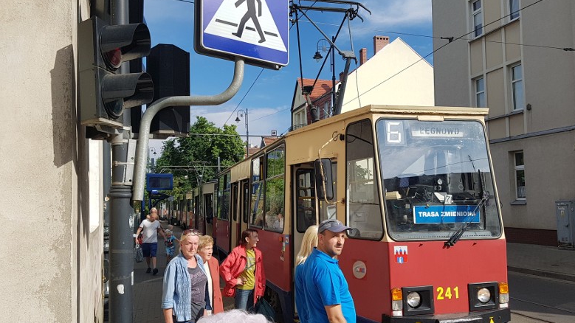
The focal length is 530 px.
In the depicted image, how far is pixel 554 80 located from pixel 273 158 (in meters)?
13.2

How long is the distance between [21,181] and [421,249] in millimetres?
3784

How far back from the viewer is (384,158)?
18.9 feet

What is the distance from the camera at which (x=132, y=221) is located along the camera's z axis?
426 centimetres

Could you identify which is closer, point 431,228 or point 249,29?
point 249,29

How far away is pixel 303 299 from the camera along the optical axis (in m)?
4.03

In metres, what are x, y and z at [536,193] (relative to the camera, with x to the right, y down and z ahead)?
(8.71, 1.12, 18.30)

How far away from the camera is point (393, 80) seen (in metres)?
41.8

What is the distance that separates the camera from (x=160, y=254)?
21.8 metres

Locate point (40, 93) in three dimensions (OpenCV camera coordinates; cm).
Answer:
(-155, -43, 334)

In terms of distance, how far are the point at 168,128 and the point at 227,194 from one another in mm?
12565

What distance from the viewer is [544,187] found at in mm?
18044

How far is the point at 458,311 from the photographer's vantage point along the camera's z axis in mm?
5369

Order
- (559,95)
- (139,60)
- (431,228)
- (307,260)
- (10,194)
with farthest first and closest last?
(559,95)
(431,228)
(139,60)
(307,260)
(10,194)

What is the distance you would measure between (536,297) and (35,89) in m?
9.85

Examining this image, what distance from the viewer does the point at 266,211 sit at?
930cm

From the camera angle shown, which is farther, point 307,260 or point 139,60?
point 139,60

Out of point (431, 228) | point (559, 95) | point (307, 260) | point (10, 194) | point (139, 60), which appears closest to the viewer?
point (10, 194)

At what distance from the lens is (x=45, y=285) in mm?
3240

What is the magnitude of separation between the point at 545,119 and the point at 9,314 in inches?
730

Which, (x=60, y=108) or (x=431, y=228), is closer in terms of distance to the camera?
(x=60, y=108)

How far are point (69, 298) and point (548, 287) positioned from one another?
10750mm

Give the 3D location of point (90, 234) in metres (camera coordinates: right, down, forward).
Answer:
(-2.18, 0.81, 5.91)
